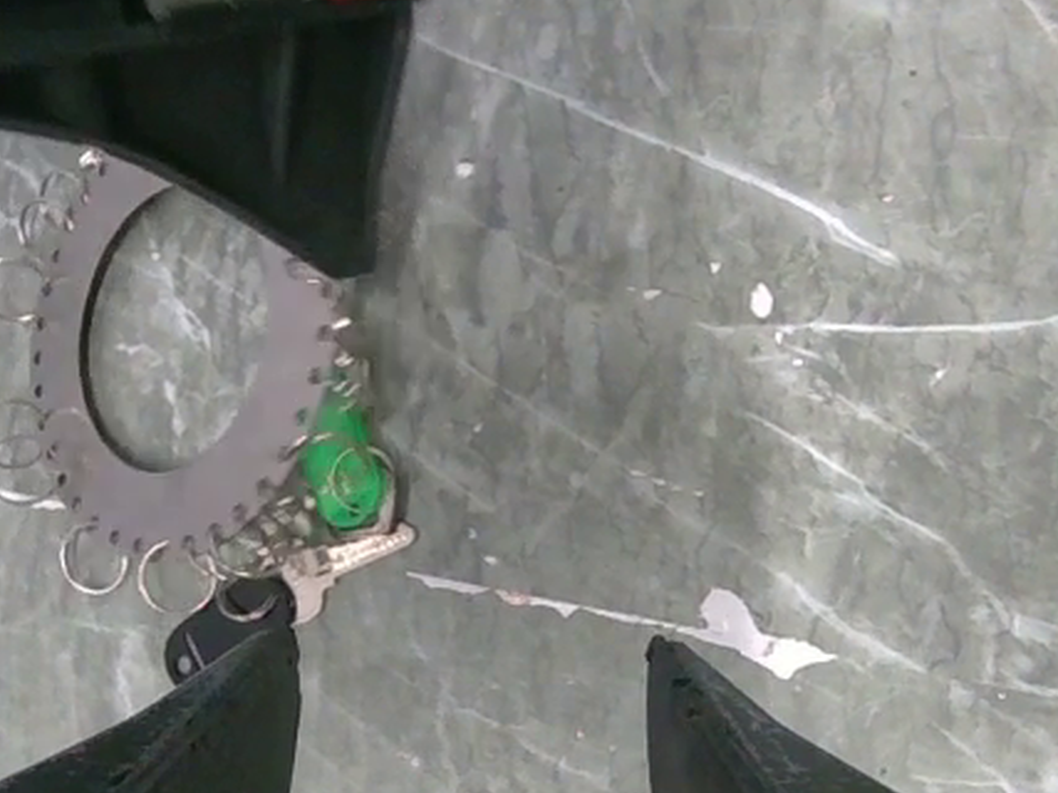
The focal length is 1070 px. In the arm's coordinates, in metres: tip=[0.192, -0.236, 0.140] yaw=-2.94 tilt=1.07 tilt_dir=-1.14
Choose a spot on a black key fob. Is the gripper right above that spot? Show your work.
Black key fob: pixel (241, 605)
Going straight down, the gripper lands at: (684, 670)
Error right in the image ≈ -0.131 m
Error up in the image ≈ 0.019 m
Image right, in the arm's axes = (cos(yaw), sin(yaw)) = (cos(-2.94), sin(-2.94)) = (-0.980, -0.200)
Image up, in the arm's axes = (-sin(yaw), cos(yaw)) = (0.200, -0.980)
Move = error right · image right + error up · image up = -0.131 · (-0.980, -0.200) + 0.019 · (0.200, -0.980) = (0.132, 0.008) m
Goal = tip + move = (0.192, -0.236) + (0.132, 0.008) = (0.324, -0.228) m
Distance to move = √(0.132² + 0.008²) = 0.132 m
Lined up (within 0.02 m)? 0.132 ≥ 0.02, so no
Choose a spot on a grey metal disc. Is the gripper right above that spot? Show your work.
Grey metal disc: pixel (147, 506)
Going straight down, the gripper lands at: (684, 670)
Error right in the image ≈ -0.168 m
Error up in the image ≈ 0.050 m
Image right, in the arm's axes = (cos(yaw), sin(yaw)) = (cos(-2.94), sin(-2.94)) = (-0.980, -0.200)
Image up, in the arm's axes = (-sin(yaw), cos(yaw)) = (0.200, -0.980)
Move = error right · image right + error up · image up = -0.168 · (-0.980, -0.200) + 0.050 · (0.200, -0.980) = (0.175, -0.015) m
Goal = tip + move = (0.192, -0.236) + (0.175, -0.015) = (0.367, -0.251) m
Distance to move = √(0.175² + (-0.015)²) = 0.176 m
Lined up (within 0.02 m)? 0.176 ≥ 0.02, so no
